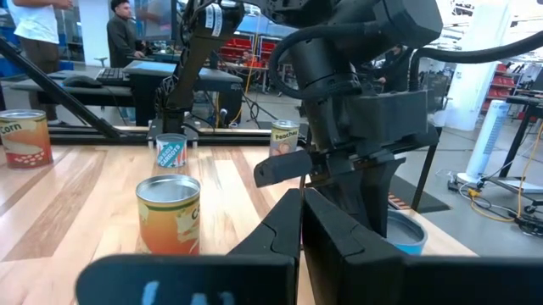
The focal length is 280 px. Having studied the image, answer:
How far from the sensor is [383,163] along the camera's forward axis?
24.7 centimetres

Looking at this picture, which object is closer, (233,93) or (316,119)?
(316,119)

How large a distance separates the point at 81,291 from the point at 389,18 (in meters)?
0.226

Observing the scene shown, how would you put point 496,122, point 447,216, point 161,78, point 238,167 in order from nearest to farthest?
1. point 238,167
2. point 161,78
3. point 447,216
4. point 496,122

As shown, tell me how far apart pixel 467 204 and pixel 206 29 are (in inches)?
103.85

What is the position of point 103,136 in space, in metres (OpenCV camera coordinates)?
(-0.429, -0.043, 0.699)

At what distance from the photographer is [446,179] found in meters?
2.807

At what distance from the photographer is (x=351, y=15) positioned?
21.6 centimetres

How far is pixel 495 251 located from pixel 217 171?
198.7 cm

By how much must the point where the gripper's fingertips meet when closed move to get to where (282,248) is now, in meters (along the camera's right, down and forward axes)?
(-0.008, 0.002, -0.049)

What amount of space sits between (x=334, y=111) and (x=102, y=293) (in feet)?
0.750

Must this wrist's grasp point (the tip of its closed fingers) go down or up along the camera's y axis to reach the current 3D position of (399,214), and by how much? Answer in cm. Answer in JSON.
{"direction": "down", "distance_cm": 4.6}

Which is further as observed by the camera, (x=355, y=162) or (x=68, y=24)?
(x=68, y=24)

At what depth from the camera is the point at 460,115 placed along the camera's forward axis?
4.317m

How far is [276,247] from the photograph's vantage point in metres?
0.060

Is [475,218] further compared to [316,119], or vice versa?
[475,218]

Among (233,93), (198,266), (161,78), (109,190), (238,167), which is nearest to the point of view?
(198,266)

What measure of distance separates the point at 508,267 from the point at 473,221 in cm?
254.8

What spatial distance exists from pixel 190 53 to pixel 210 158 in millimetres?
261

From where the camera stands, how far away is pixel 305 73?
256 millimetres

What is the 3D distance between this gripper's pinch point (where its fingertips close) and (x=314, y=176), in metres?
0.149

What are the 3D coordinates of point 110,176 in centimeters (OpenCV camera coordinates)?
(-31.4, 4.5, 53.6)

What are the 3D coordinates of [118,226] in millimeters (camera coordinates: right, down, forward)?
(-216, 103, 386)

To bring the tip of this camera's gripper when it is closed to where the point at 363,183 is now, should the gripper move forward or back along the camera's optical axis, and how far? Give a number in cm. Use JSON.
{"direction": "forward", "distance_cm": 15.3}

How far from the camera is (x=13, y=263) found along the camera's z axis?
1.007ft

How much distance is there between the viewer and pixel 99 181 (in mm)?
508

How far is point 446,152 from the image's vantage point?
12.172 ft
